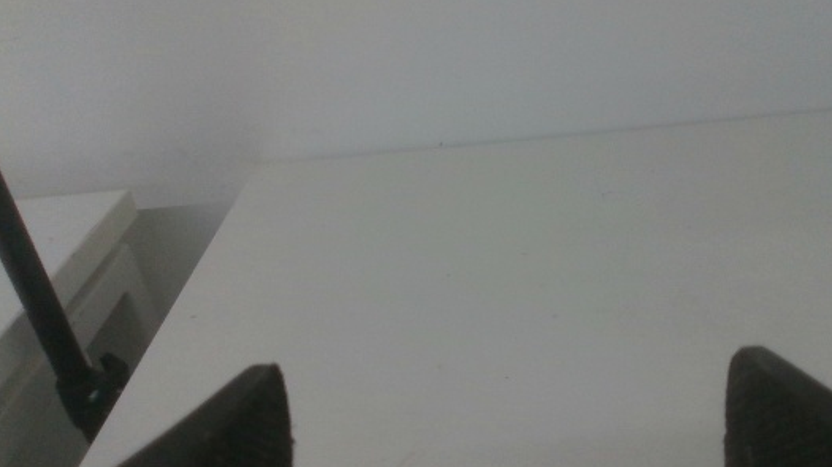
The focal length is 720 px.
Query: Horizontal alignment with the thin black rod at pixel (41, 296) requires moving which way, left or right?
Result: left
Query: If we only count the gripper's forward direction, how far is the thin black rod at pixel (41, 296) from the fingertips (cm)?
Result: 27.8cm
